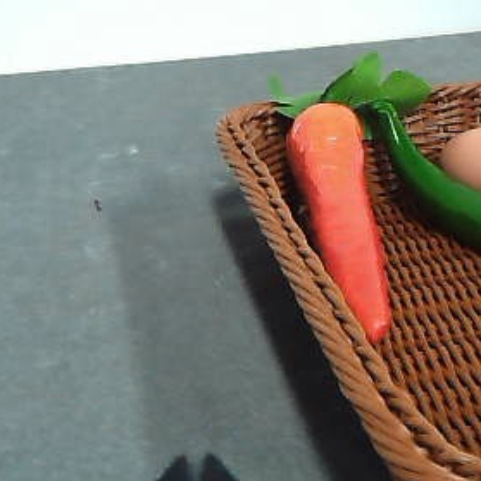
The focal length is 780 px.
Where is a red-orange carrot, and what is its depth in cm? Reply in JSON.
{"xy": [324, 137], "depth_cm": 38.9}
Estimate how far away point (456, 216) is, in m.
0.393
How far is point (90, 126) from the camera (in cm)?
59.6
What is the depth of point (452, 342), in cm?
33.4
